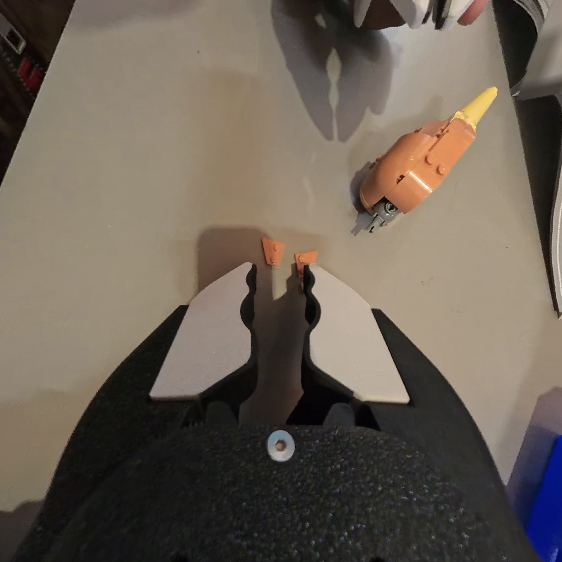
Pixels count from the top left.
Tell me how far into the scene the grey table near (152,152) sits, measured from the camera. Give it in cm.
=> I'd say 15.6 cm.
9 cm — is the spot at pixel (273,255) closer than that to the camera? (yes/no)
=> No.
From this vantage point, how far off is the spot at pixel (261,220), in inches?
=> About 6.3 in from the camera.
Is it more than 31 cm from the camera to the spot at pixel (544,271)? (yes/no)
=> No.
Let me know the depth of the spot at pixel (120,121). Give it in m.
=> Depth: 0.156 m.
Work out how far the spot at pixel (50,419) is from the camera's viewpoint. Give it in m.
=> The spot at pixel (50,419) sits about 0.134 m away.
